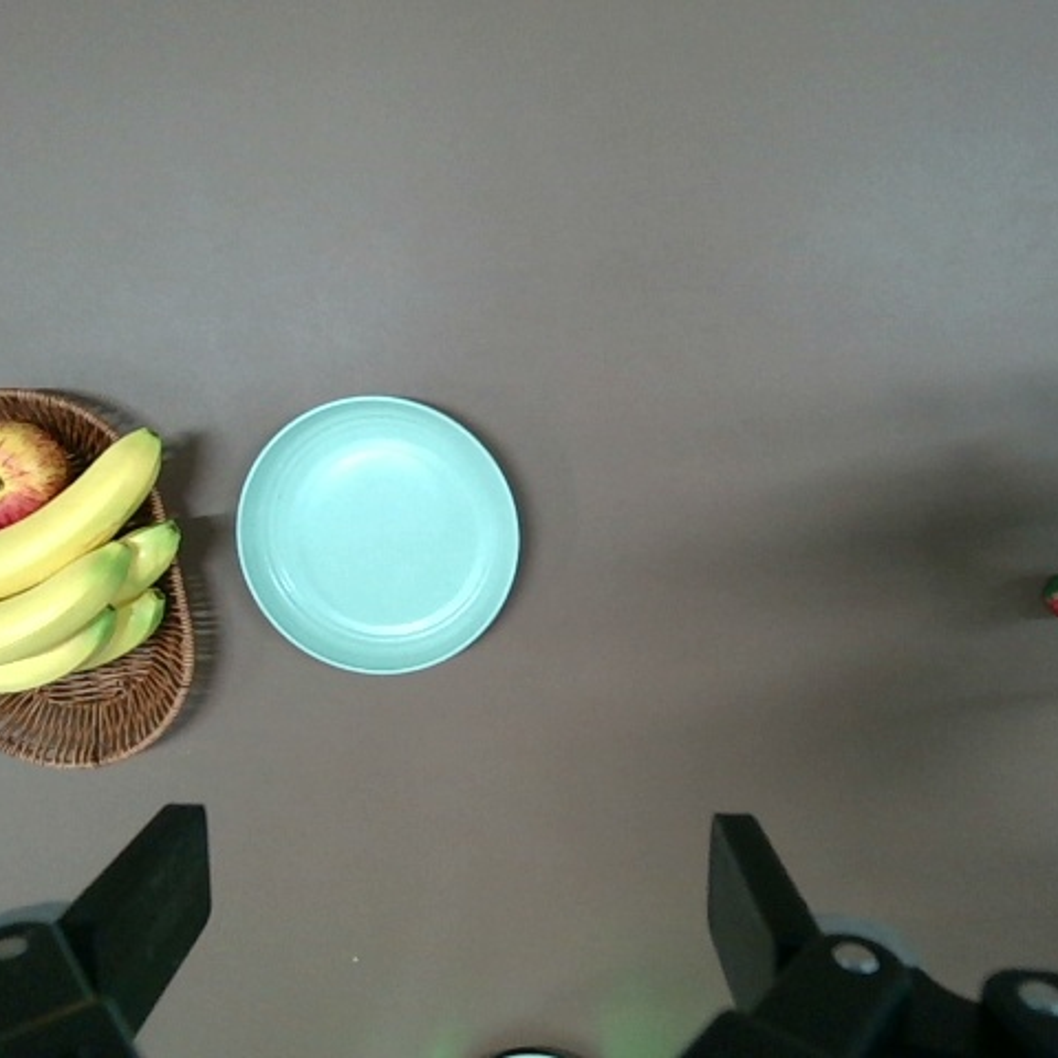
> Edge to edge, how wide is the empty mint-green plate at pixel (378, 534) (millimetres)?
200
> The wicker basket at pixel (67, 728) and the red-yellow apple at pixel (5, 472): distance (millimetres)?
208
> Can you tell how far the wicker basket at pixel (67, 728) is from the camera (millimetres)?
641
